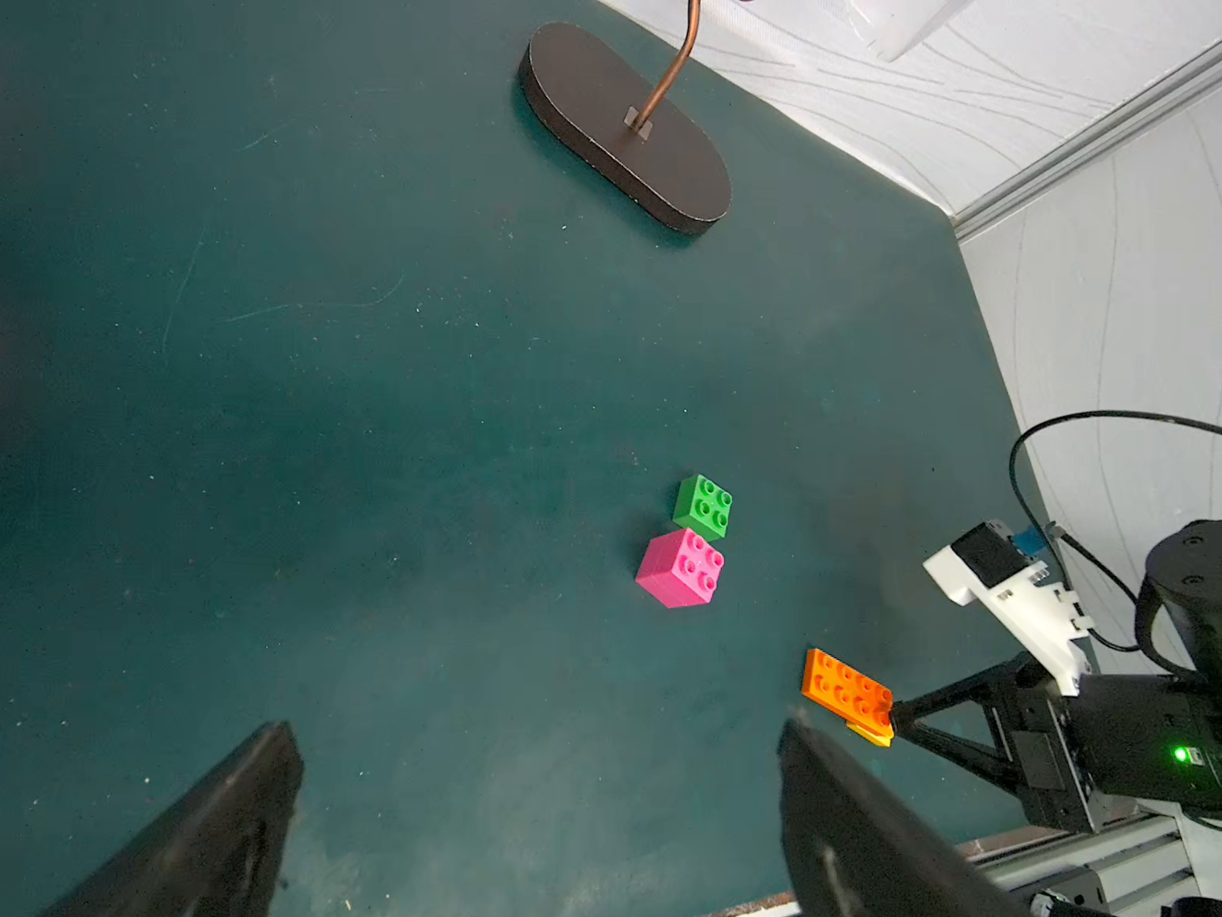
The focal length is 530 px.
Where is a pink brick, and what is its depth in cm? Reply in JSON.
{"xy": [679, 567], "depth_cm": 31.1}
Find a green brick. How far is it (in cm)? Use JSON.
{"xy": [705, 501], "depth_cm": 35.6}
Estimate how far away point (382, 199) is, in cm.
34.0
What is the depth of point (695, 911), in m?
0.29
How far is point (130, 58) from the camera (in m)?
0.29
